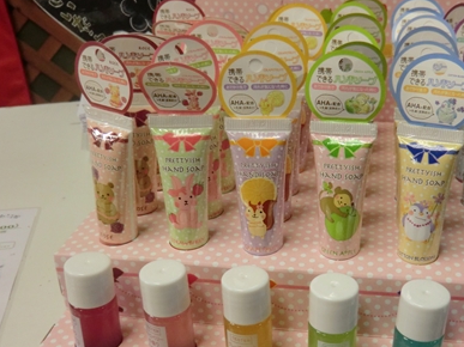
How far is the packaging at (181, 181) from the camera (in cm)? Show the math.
Edges: (181, 115), (178, 249)
Real span ≈ 8.1 cm
Span in the image = sqrt((181 - 178)^2 + (249 - 115)^2) = 134 px
Focal length ≈ 550 px
Distance = focal length * real span / span in the image = 550 * 8.1 / 134 = 33.2 cm
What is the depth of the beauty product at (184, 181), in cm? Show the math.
Edges: (181, 114), (178, 250)
Real span ≈ 8.1 cm
Span in the image = sqrt((181 - 178)^2 + (250 - 114)^2) = 136 px
Distance = focal length * real span / span in the image = 550 * 8.1 / 136 = 32.8 cm
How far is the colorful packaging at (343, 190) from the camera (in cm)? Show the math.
Edges: (343, 121), (343, 260)
Real span ≈ 8.4 cm
Span in the image = 260 - 121 = 139 px
Distance = focal length * real span / span in the image = 550 * 8.4 / 139 = 33.2 cm
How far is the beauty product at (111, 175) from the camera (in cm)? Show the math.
Edges: (106, 110), (120, 245)
Real span ≈ 8.5 cm
Span in the image = sqrt((120 - 106)^2 + (245 - 110)^2) = 136 px
Distance = focal length * real span / span in the image = 550 * 8.5 / 136 = 34.4 cm
